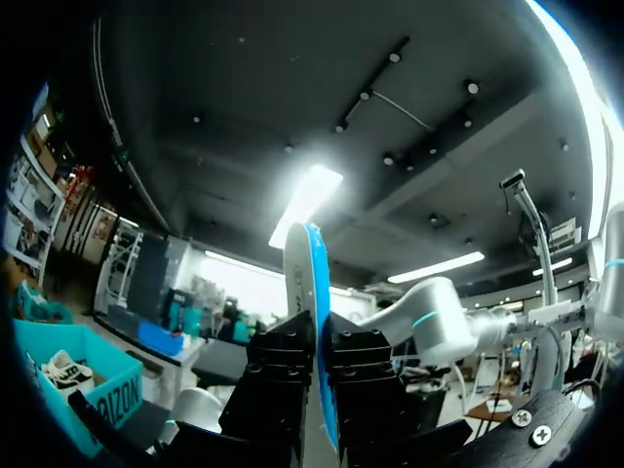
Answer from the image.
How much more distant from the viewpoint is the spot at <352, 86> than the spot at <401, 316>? around 1.01 m
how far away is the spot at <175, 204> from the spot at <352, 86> around 3.83 m
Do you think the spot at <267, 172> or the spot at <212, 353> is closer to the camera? the spot at <212, 353>
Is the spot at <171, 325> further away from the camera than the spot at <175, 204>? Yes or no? no
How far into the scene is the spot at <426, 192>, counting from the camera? around 2.27 m
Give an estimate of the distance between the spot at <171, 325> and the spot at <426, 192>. around 3.10 m
